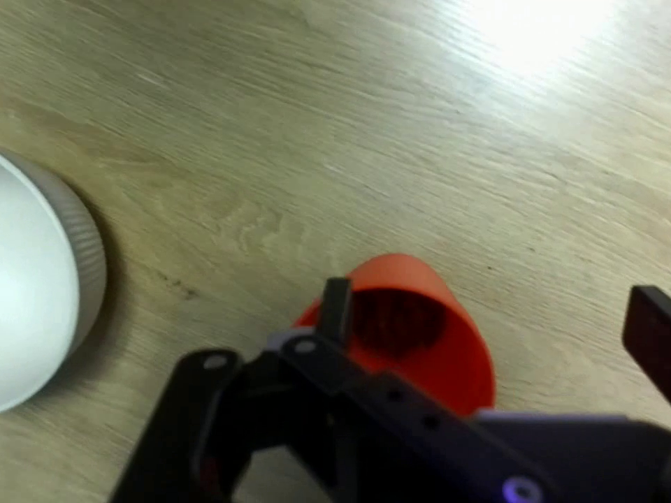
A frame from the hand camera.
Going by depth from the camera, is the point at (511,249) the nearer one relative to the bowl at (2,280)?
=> yes
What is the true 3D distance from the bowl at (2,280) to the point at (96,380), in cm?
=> ~8 cm
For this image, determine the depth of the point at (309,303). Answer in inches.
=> 12 in, roughly.
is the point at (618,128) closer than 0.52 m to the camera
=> yes
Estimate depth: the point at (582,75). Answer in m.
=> It's about 0.26 m away.
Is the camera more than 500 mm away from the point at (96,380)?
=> no
